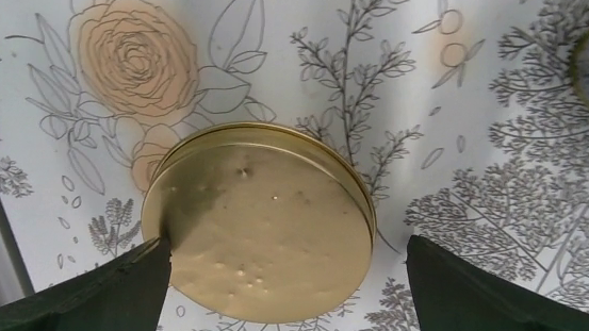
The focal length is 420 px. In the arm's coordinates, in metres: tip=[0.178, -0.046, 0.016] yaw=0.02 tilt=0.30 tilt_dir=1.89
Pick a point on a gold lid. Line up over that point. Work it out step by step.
Gold lid: at (264, 215)
Where the gripper would land: (288, 242)
Error right in the picture ~ -0.007 m
Error up in the picture ~ 0.016 m
Picture right, in the arm's axes = (cos(yaw), sin(yaw)) = (cos(0.02), sin(0.02)) = (1.000, 0.020)
Picture up, in the arm's axes = (-sin(yaw), cos(yaw)) = (-0.020, 1.000)
Move = error right * picture right + error up * picture up = -0.007 * (1.000, 0.020) + 0.016 * (-0.020, 1.000) = (-0.007, 0.016) m
Goal = tip + move = (0.178, -0.046) + (-0.007, 0.016) = (0.171, -0.030) m
Distance to move = sqrt((-0.007)**2 + 0.016**2) = 0.017 m
Already lined up (within 0.02 m)? 0.017 < 0.02, so yes
